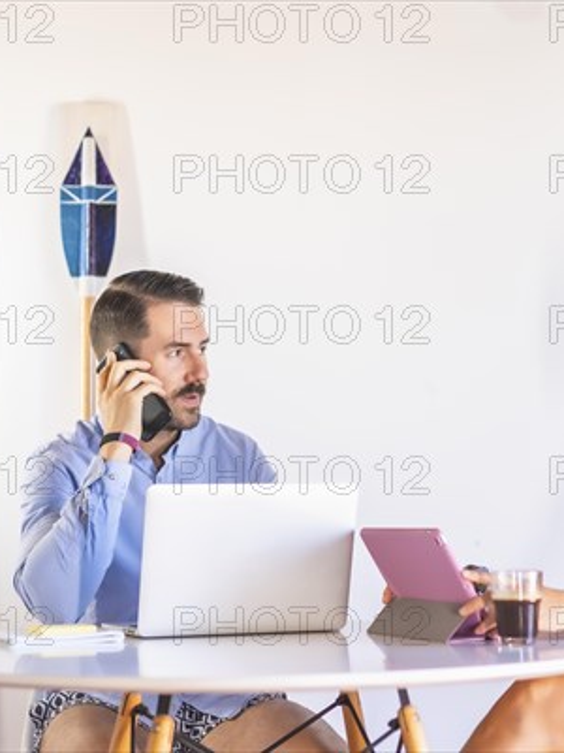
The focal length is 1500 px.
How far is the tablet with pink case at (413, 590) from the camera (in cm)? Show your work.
Edge pixels: (372, 623), (479, 622)
True size ≈ 15.5 cm
Size in pixels = √((479 − 372)² + (623 − 622)²) = 107 px
Depth = focal length × true size / size in pixels = 1500 × 15.5 / 107 = 217.3 cm
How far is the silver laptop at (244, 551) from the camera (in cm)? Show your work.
Edge pixels: (142, 557), (354, 557)
True size ≈ 30.9 cm
Size in pixels = 354 − 142 = 212 px
Depth = focal length × true size / size in pixels = 1500 × 30.9 / 212 = 218.6 cm
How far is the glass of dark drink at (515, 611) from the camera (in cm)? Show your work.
Edge pixels: (515, 569), (515, 642)
True size ≈ 10.0 cm
Size in pixels = 642 − 569 = 73 px
Depth = focal length × true size / size in pixels = 1500 × 10.0 / 73 = 205.5 cm
